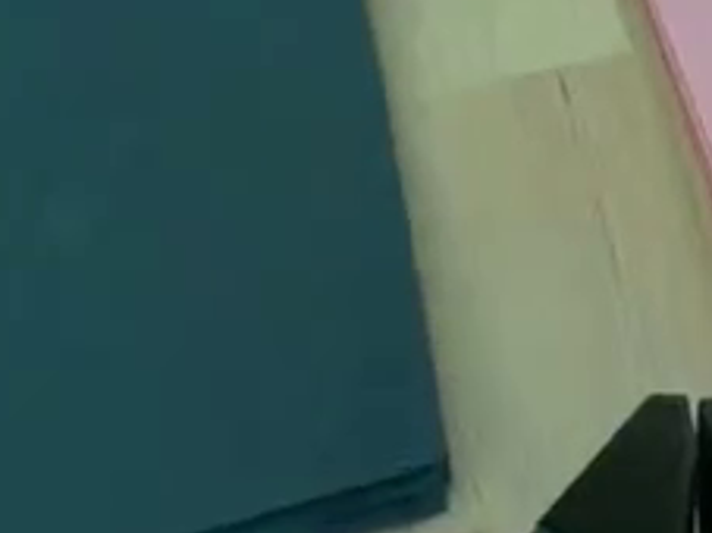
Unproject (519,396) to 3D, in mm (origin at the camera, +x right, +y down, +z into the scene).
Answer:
(29, 23, 179)

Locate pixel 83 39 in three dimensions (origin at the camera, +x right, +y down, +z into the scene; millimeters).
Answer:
(-54, -47, 231)

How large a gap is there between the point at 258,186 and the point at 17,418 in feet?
0.195

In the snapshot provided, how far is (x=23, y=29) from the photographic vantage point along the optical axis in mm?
235

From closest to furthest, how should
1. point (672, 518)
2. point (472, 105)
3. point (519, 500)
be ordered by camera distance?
point (672, 518) → point (519, 500) → point (472, 105)

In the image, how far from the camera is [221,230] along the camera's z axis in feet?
0.675

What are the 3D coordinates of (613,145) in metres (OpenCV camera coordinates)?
(0.050, -0.024, 0.194)

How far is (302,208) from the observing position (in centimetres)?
20.3

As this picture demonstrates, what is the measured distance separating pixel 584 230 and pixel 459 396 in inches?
1.54

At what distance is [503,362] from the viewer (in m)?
0.182

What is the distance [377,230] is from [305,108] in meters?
0.032

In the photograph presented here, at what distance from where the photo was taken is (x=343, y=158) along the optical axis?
0.206 metres

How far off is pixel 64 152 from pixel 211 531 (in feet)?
0.274

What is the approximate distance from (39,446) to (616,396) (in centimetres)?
10.2

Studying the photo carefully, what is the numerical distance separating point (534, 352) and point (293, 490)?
48 millimetres

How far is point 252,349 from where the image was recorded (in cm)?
19.4

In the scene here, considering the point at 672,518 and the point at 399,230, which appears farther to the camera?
the point at 399,230

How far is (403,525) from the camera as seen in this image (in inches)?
6.91

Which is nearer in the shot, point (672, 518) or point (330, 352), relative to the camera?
point (672, 518)

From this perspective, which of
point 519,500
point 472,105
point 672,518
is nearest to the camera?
point 672,518

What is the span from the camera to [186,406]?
193 millimetres

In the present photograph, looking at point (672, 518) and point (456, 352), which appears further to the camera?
point (456, 352)

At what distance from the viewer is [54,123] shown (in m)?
0.224
